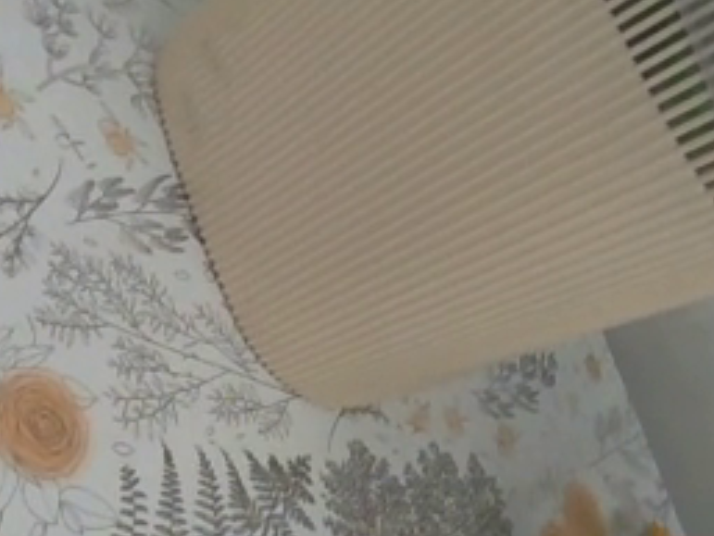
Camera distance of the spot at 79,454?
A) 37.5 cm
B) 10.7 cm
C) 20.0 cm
A
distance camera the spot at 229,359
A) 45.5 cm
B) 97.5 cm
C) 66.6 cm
A
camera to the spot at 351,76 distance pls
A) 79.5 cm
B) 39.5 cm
B
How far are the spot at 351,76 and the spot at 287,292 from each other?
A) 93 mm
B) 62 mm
A
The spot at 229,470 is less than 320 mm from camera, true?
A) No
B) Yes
A
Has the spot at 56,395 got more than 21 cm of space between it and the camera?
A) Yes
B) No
A
